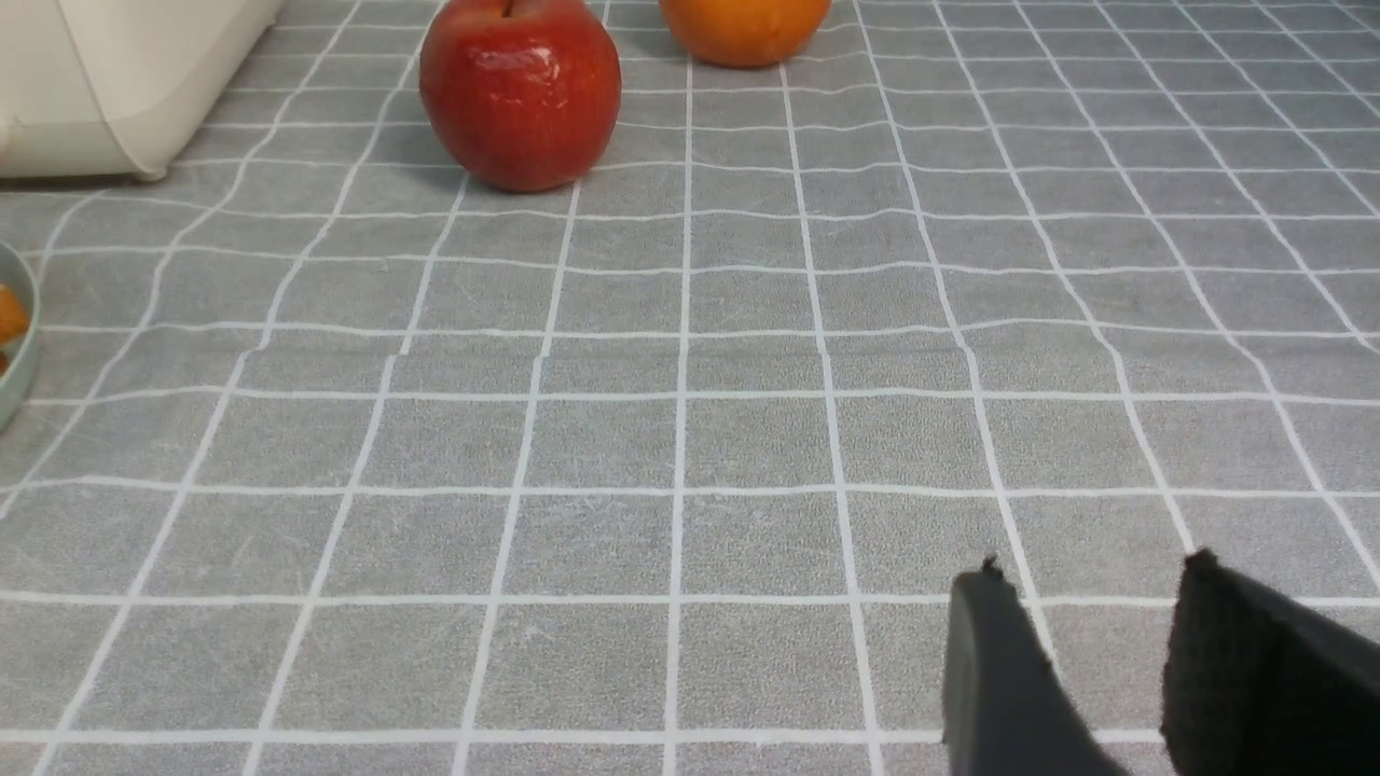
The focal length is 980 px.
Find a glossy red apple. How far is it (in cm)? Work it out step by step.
Position in the image: (520, 55)
Endpoints: (421, 95), (620, 95)
Size in the image = 620 - 421 = 199 px
True size ≈ 8.2 cm
Distance from the camera = focal length · true size / size in the image = 980 · 8.2 / 199 = 40.4 cm
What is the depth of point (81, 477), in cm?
30.3
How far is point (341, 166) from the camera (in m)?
0.452
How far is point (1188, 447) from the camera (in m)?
0.314
